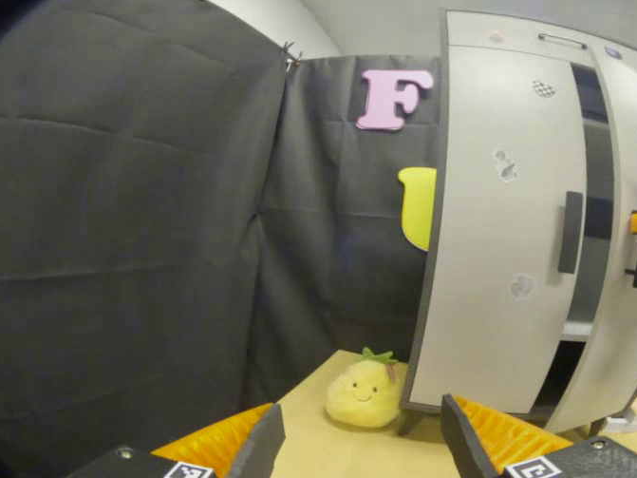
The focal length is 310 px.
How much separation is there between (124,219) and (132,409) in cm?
71.9

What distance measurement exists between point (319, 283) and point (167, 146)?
2.811ft

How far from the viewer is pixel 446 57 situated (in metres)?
0.484

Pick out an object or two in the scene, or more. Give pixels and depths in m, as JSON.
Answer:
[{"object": "shoe cabinet", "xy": [513, 221], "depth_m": 0.462}]

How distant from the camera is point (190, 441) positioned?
0.094m

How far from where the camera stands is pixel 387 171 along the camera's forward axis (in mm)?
1171

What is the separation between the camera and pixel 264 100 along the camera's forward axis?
1.238 metres

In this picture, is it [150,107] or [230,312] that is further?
[230,312]

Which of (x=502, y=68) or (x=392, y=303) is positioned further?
(x=392, y=303)

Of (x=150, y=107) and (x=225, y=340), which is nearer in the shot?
(x=150, y=107)

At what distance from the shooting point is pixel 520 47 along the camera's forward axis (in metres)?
0.413

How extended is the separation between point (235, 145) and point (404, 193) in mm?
706

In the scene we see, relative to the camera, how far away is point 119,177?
759 millimetres

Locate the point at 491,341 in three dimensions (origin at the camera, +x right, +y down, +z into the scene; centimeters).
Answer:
(32.9, 22.5, 48.6)

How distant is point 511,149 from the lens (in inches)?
17.84

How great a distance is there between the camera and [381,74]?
1.188m

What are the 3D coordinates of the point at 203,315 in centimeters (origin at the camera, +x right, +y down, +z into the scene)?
(-43.6, 31.2, 104.6)

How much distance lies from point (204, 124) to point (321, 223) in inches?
25.63
